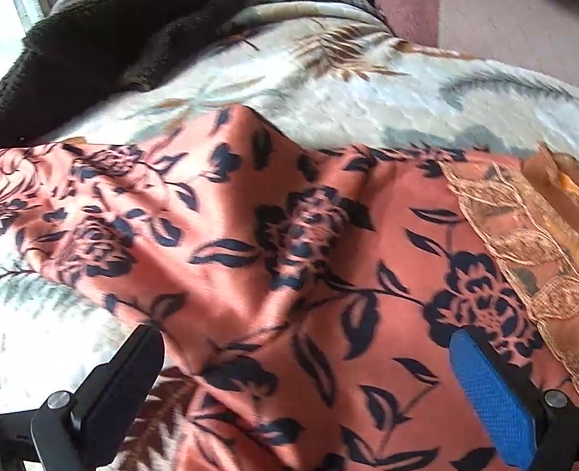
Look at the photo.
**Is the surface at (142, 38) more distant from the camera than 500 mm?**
No.

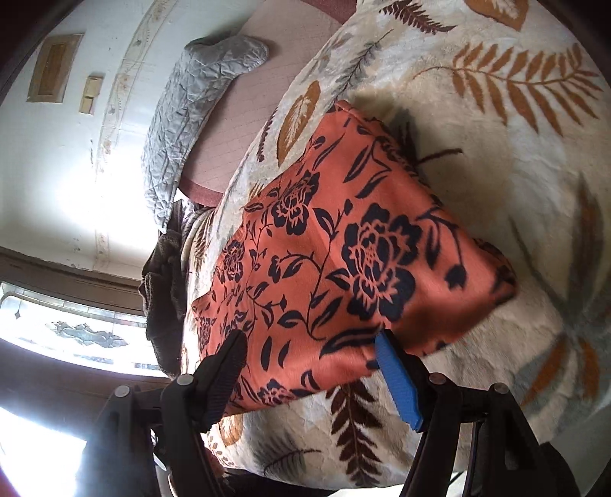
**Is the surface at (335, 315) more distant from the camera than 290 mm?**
No.

